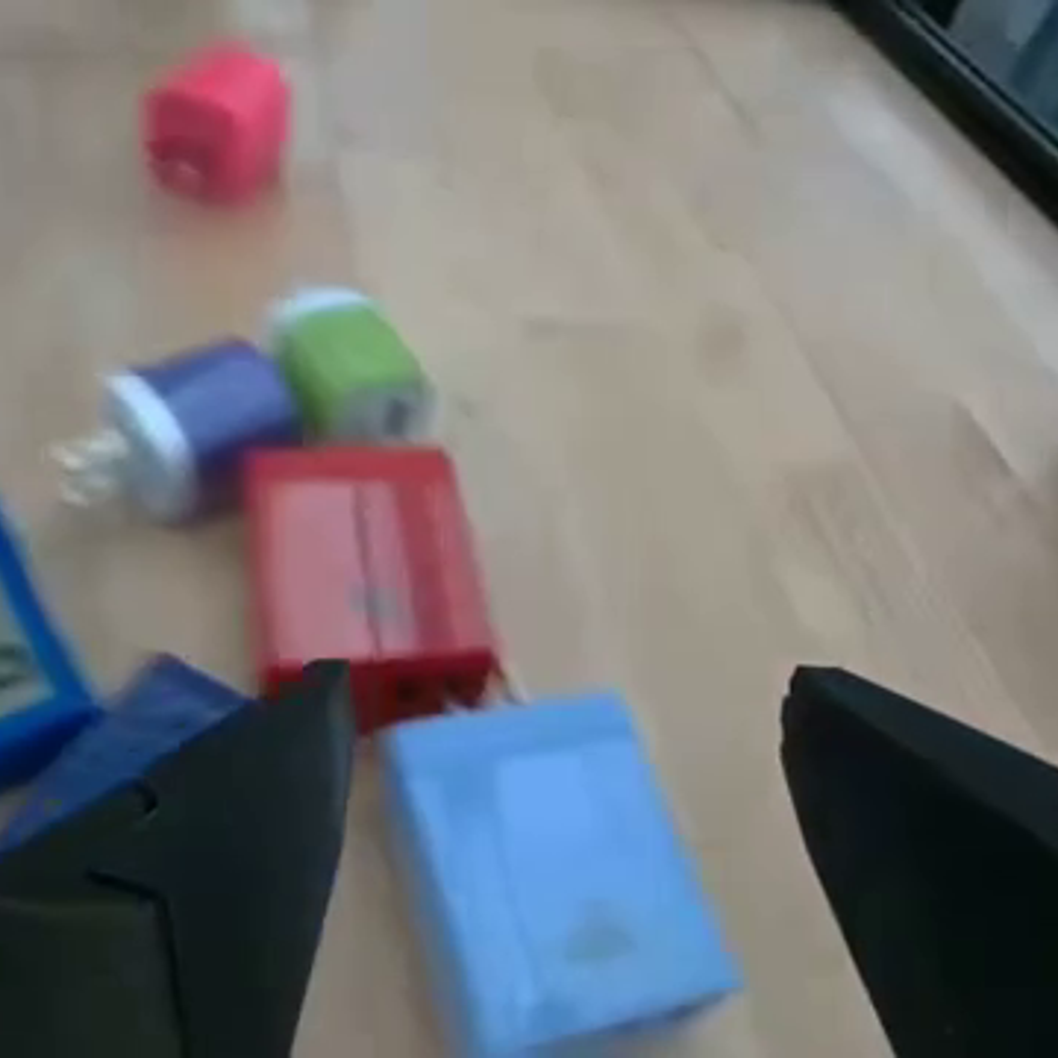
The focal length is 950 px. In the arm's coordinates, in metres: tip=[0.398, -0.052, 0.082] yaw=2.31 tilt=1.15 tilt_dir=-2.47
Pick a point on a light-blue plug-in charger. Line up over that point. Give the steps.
Light-blue plug-in charger: at (562, 906)
Where the gripper would land: (489, 904)
Offset right in the image ≈ 0.012 m
Offset up in the image ≈ 0.001 m
Image right, in the arm's axes = (cos(yaw), sin(yaw)) = (cos(2.31), sin(2.31)) = (-0.674, 0.739)
Image up, in the arm's axes = (-sin(yaw), cos(yaw)) = (-0.739, -0.674)
Move = offset right · image right + offset up · image up = 0.012 · (-0.674, 0.739) + 0.001 · (-0.739, -0.674) = (-0.009, 0.008) m
New position = tip + move = (0.398, -0.052) + (-0.009, 0.008) = (0.389, -0.044) m
Distance to move = √((-0.009)² + 0.008²) = 0.012 m
Lined up before the move (within 0.02 m)? 0.012 < 0.02, so yes
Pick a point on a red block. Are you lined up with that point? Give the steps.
Red block: at (365, 571)
Where the gripper would land: (489, 904)
Offset right in the image ≈ -0.025 m
Offset up in the image ≈ 0.063 m
Image right, in the arm's axes = (cos(yaw), sin(yaw)) = (cos(2.31), sin(2.31)) = (-0.674, 0.739)
Image up, in the arm's axes = (-sin(yaw), cos(yaw)) = (-0.739, -0.674)
Move = offset right · image right + offset up · image up = -0.025 · (-0.674, 0.739) + 0.063 · (-0.739, -0.674) = (-0.030, -0.061) m
New position = tip + move = (0.398, -0.052) + (-0.030, -0.061) = (0.368, -0.113) m
Distance to move = √((-0.030)² + (-0.061)²) = 0.068 m
Lined up (within 0.02 m)? 0.068 ≥ 0.02, so no
